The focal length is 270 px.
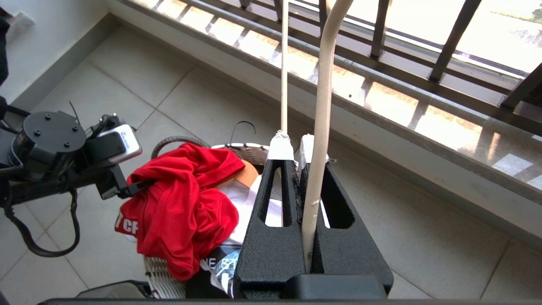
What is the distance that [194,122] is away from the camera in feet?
3.51

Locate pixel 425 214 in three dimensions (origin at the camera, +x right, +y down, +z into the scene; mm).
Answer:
(429, 172, 770)

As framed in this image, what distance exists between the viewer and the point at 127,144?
1.202 feet

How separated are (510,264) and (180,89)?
3.991 feet

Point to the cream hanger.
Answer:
(324, 97)

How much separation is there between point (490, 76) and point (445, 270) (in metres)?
0.48

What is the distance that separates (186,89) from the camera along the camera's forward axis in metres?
1.15

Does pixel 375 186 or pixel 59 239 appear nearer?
pixel 375 186

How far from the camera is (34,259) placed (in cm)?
100.1

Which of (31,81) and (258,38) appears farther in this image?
(31,81)

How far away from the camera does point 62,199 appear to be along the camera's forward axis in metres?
1.07

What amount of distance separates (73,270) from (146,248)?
29.45 inches

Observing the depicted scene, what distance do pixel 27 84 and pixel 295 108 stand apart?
4.179ft

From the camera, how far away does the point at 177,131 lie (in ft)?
3.52

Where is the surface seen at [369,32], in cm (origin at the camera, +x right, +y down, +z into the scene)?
(22.3, -28.1, 63.7)

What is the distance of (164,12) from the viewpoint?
3.031ft

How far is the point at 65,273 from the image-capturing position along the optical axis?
37.25 inches
